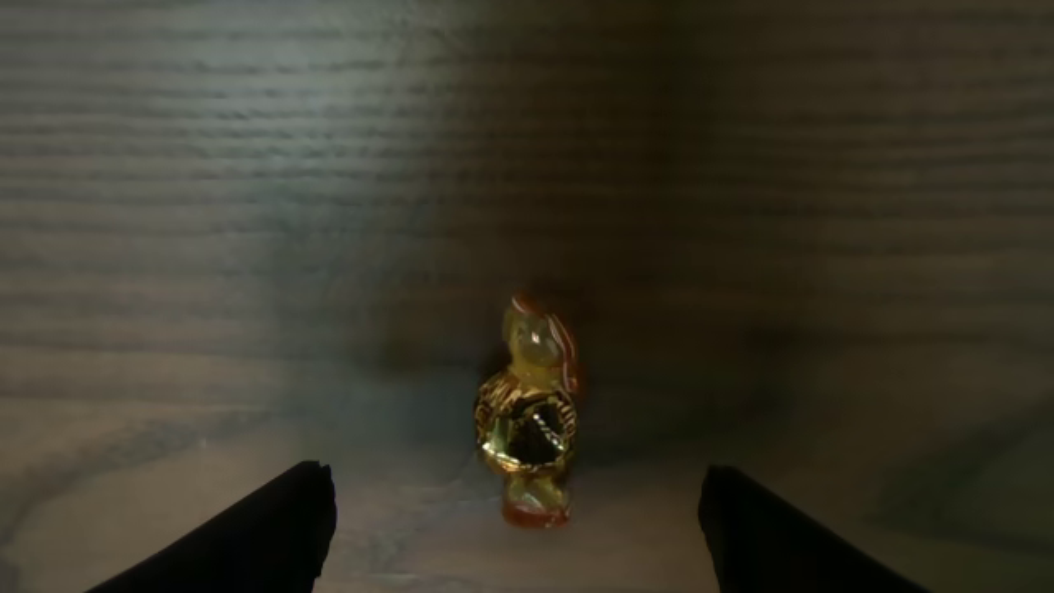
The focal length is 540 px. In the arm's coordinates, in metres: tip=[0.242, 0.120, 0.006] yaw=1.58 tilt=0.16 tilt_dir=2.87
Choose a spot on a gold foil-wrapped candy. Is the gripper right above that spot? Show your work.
Gold foil-wrapped candy: pixel (532, 432)
Spot straight below the gripper: (524, 435)
Error right in the image ~ 0.002 m
Error up in the image ~ 0.001 m
Image right, in the arm's axes = (cos(yaw), sin(yaw)) = (cos(1.58), sin(1.58)) = (-0.009, 1.000)
Image up, in the arm's axes = (-sin(yaw), cos(yaw)) = (-1.000, -0.009)
Move = error right * image right + error up * image up = 0.002 * (-0.009, 1.000) + 0.001 * (-1.000, -0.009) = (-0.001, 0.002) m
Goal = tip + move = (0.242, 0.120) + (-0.001, 0.002) = (0.241, 0.122) m
Distance to move = sqrt((-0.001)**2 + 0.002**2) = 0.002 m
Lined up (within 0.02 m)? 0.002 < 0.02, so yes
